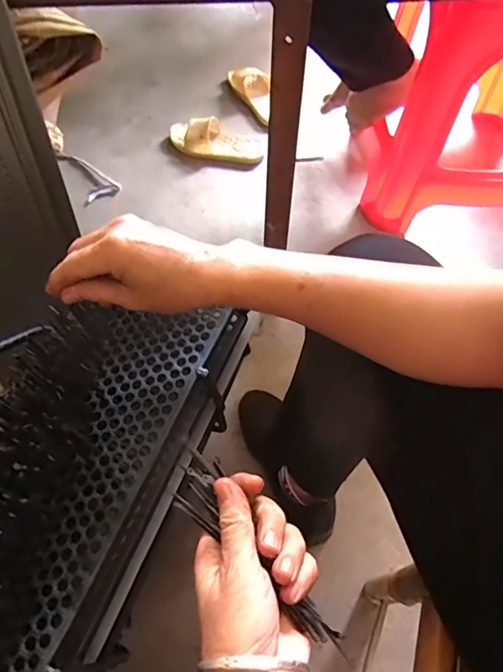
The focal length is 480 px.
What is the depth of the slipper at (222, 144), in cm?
113.7
